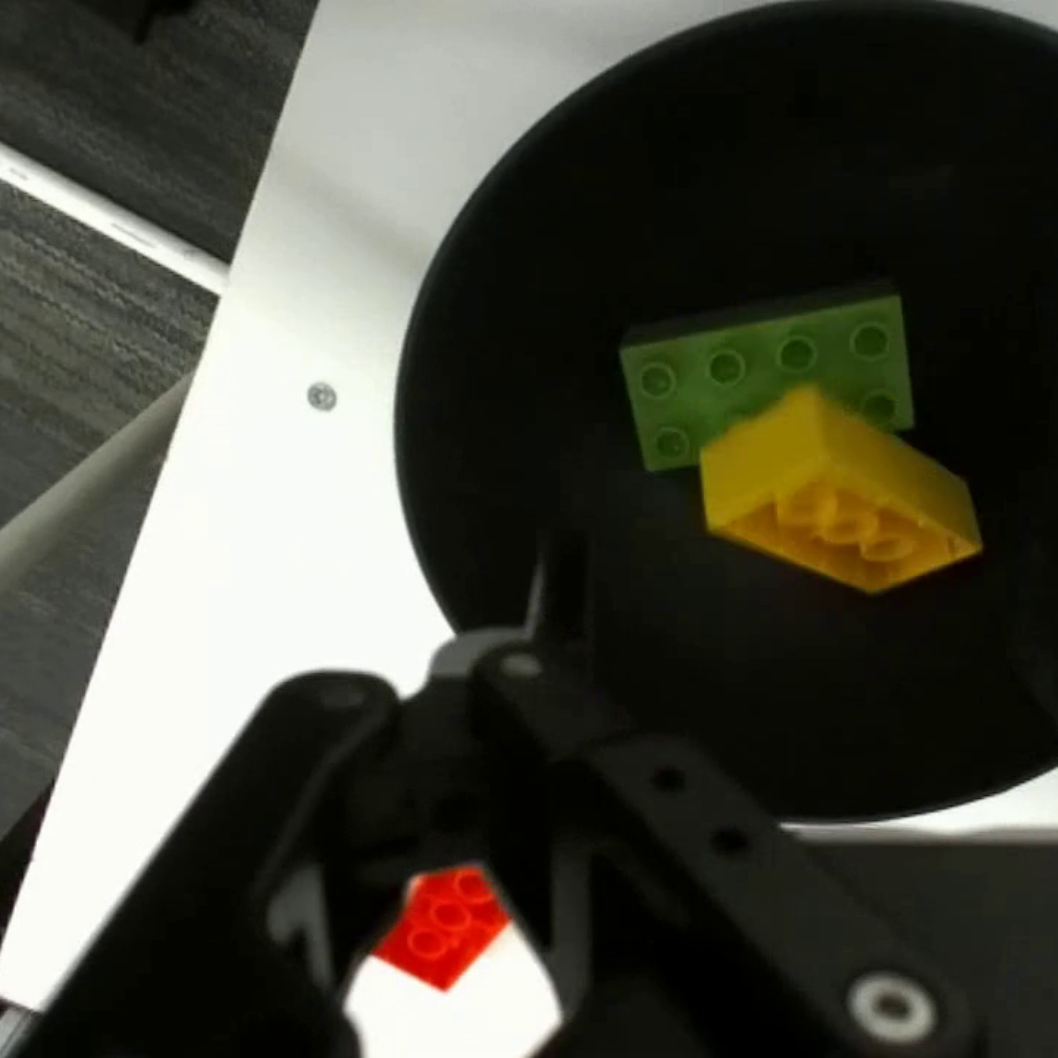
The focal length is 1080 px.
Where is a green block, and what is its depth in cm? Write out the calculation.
Location: (747, 379)
Opposite edges: (630, 401), (907, 356)
Span in pixels = √((907 − 630)² + (401 − 356)²) = 281 px
Actual span ≈ 6.3 cm
Distance from the camera = focal length × actual span / span in pixels = 1080 × 6.3 / 281 = 24.2 cm
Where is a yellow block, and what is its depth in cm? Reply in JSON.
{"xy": [842, 491], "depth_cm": 23.2}
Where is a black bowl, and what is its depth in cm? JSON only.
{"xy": [1033, 235], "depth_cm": 23.1}
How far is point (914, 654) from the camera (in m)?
0.264
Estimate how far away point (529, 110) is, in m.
0.249
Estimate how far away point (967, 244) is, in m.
0.241
